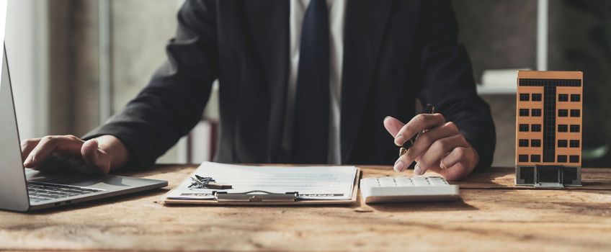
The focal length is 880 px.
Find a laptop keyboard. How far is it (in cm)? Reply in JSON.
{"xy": [55, 191], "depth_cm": 108.5}
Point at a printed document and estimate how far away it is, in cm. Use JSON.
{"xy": [272, 181], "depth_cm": 117.9}
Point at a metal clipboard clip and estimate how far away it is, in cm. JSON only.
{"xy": [255, 196], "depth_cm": 104.6}
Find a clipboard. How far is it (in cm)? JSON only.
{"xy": [264, 197], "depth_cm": 104.7}
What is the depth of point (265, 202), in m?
1.047
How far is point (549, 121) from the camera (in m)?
1.119
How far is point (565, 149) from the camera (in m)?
1.117
